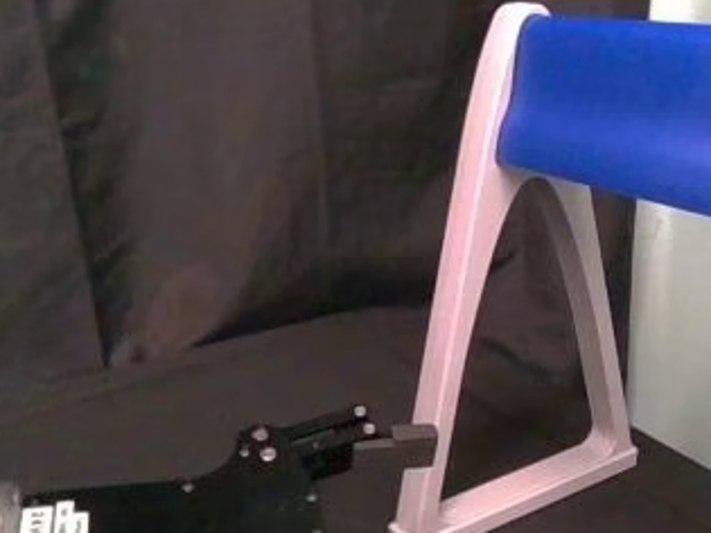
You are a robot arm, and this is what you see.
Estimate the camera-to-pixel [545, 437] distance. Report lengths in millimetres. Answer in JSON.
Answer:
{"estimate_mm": 588}
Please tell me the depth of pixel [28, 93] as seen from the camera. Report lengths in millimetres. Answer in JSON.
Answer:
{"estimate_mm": 668}
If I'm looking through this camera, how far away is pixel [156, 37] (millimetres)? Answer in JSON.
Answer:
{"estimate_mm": 690}
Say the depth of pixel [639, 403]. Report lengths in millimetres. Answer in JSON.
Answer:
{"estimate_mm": 1051}
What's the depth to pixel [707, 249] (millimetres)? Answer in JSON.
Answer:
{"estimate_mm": 893}
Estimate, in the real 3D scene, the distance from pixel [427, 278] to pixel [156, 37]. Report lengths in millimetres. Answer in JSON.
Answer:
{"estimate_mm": 314}
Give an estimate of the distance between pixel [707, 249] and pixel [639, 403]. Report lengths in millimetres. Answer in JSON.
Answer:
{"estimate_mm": 245}
